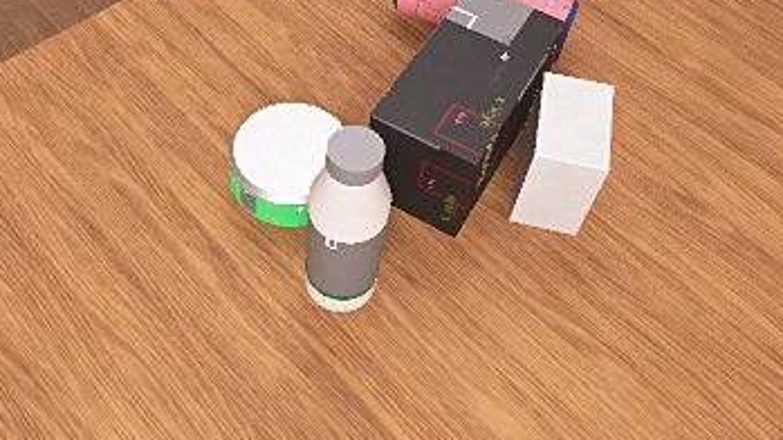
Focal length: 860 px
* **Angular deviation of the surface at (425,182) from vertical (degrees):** 0 degrees
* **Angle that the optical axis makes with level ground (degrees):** 57 degrees
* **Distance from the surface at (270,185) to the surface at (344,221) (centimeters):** 10.5 cm
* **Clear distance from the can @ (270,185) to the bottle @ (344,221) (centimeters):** 1.9 cm
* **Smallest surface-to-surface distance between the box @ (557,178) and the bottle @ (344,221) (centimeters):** 10.1 cm
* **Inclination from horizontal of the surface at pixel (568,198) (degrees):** 90 degrees
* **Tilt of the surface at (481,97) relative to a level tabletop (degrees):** 0 degrees
